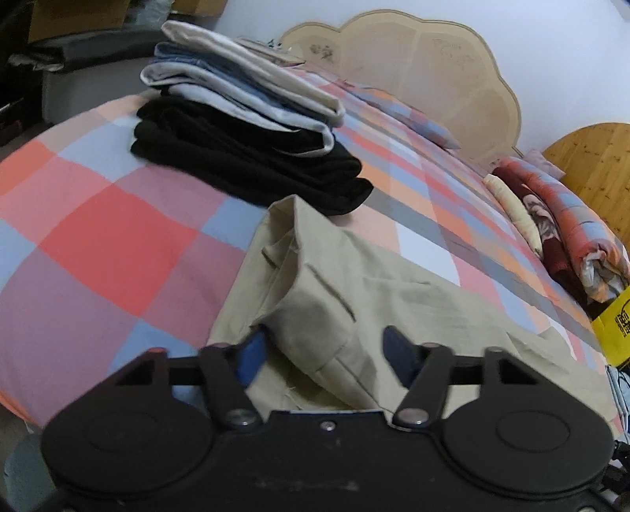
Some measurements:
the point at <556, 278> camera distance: 30 in
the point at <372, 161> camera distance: 23 in
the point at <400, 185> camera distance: 22 in
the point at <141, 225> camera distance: 8 in
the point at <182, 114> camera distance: 10 in
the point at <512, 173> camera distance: 47 in
